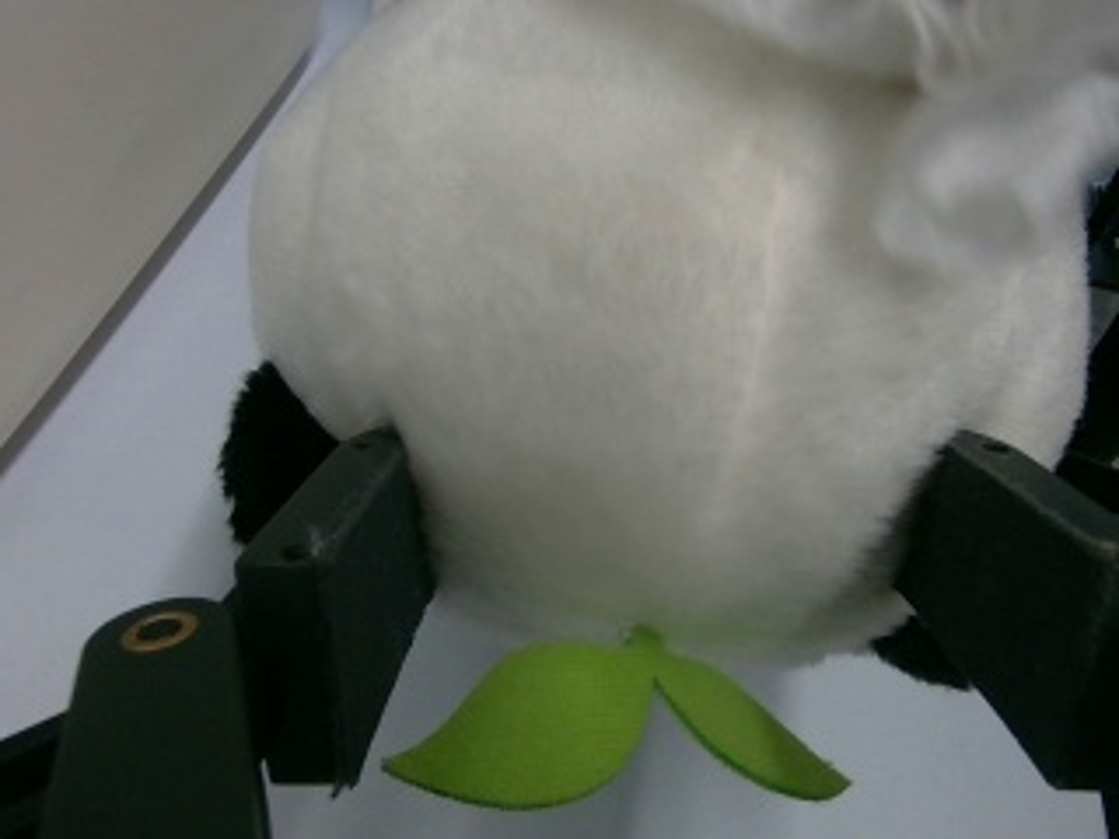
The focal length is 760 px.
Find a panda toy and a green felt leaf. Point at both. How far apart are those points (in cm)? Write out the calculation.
Panda toy: at (669, 235), depth ≈ 7.3 cm
Green felt leaf: at (533, 746), depth ≈ 7.6 cm
Gap in the image plane ≈ 5.2 cm
Depth gap = 7.6 - 7.3 = 0.3 cm
Straight-line distance = √(gap in the image plane² + depth gap²) = √(5.2² + 0.3²) = 5.2 cm
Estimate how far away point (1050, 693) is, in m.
0.067
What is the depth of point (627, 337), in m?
0.073
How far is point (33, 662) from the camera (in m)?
0.172
